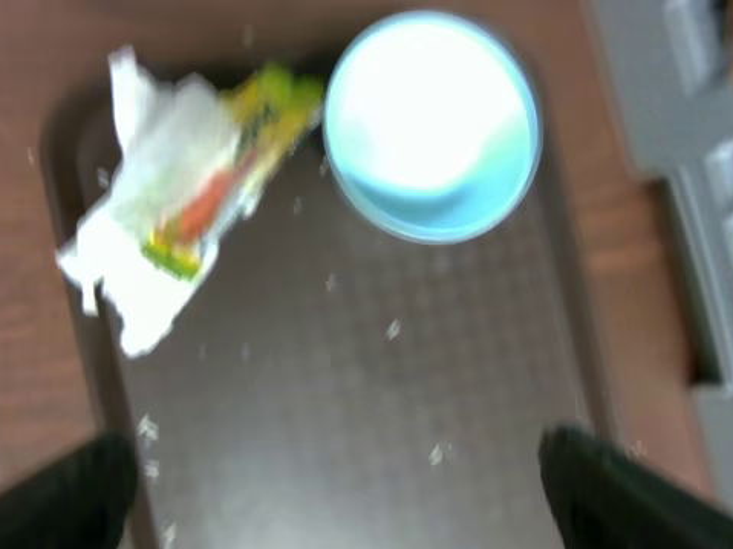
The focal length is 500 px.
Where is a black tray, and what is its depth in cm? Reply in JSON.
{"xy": [349, 441], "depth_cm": 29.4}
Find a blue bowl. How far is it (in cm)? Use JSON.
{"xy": [430, 109], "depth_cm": 30.2}
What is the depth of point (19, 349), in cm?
26.5
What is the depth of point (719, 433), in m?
0.326
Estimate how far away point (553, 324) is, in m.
0.323
